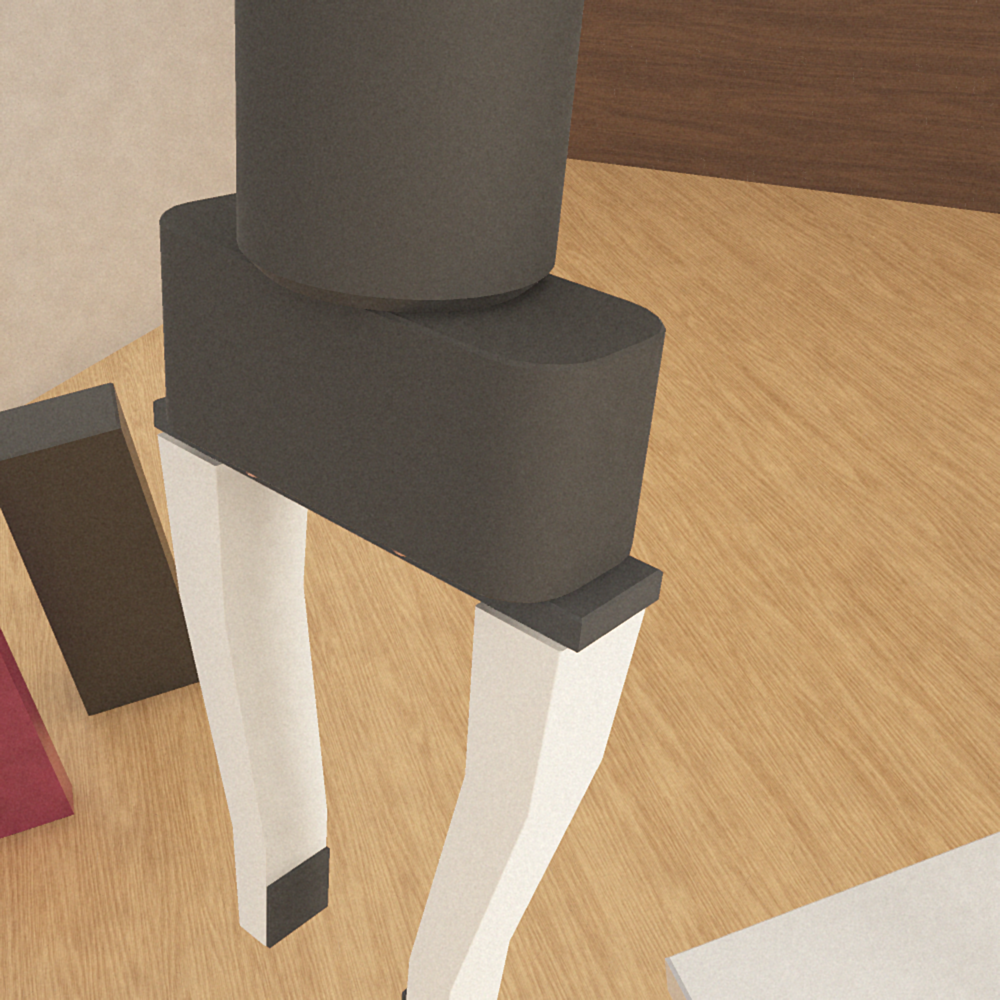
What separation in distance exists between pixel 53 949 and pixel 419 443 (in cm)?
151.7

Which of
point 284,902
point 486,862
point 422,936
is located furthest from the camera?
point 284,902

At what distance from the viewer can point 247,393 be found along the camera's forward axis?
8.20 inches

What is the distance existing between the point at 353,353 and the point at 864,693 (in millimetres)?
1593

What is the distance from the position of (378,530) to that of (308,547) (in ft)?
6.356

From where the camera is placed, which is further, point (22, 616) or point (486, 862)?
point (22, 616)

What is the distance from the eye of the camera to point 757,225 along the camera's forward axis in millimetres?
2903

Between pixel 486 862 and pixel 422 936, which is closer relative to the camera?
pixel 486 862

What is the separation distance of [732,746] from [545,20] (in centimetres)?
153.9

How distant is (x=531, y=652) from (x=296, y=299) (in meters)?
0.063

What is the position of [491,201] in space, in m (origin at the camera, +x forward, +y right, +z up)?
(0.177, -0.001, 0.040)

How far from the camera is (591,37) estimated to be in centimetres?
316.3

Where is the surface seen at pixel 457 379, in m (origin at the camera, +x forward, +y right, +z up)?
(0.177, -0.006, 0.016)

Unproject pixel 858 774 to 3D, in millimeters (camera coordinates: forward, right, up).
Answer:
(1572, 430, -329)

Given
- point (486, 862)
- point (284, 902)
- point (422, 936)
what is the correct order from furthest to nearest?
point (284, 902) → point (422, 936) → point (486, 862)

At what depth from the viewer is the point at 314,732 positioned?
271 millimetres

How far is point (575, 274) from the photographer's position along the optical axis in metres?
2.819

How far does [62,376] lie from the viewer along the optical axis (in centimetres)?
271.3

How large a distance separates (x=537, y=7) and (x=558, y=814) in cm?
12.8

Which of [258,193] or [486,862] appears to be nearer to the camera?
[258,193]

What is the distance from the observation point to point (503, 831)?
213mm

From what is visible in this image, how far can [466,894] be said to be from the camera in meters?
0.226

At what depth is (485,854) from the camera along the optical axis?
218 millimetres
